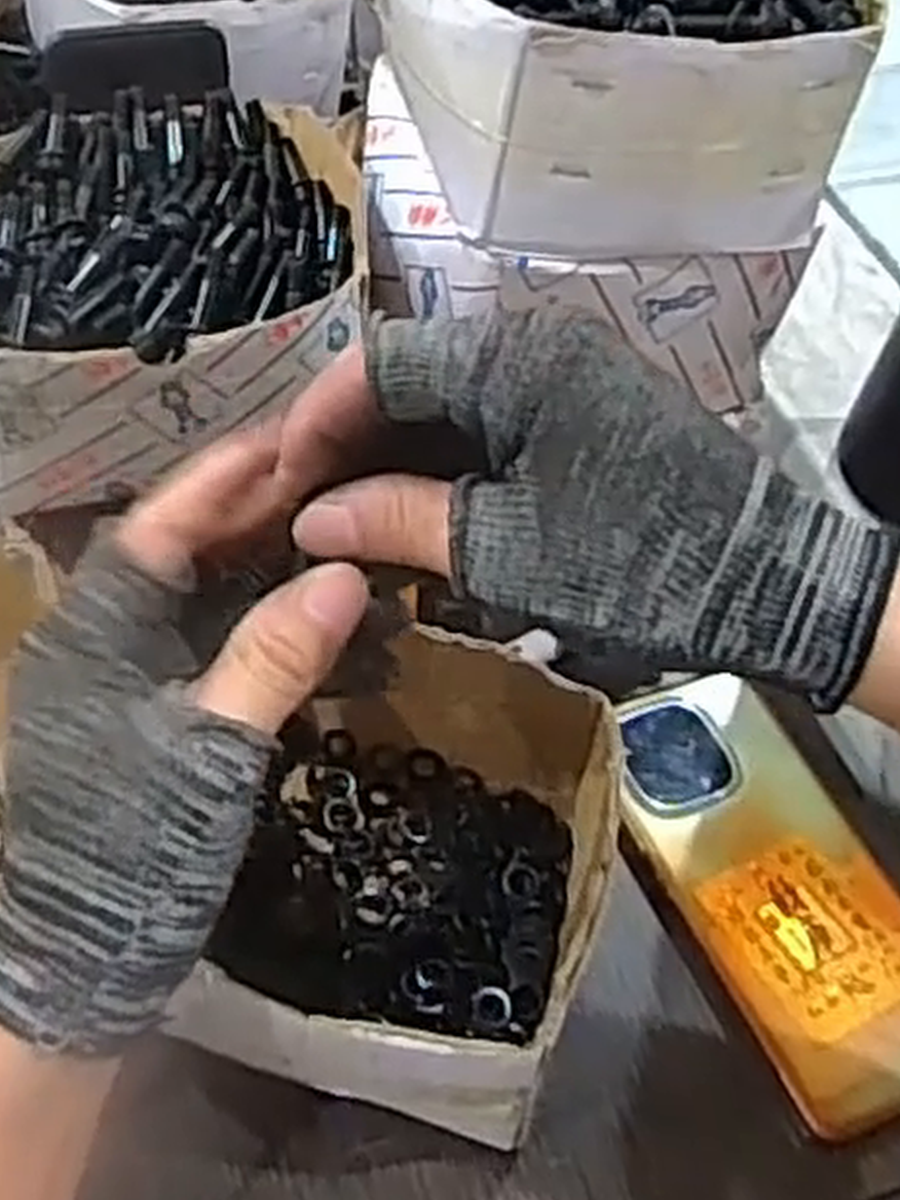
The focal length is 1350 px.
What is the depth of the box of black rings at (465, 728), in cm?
44.3
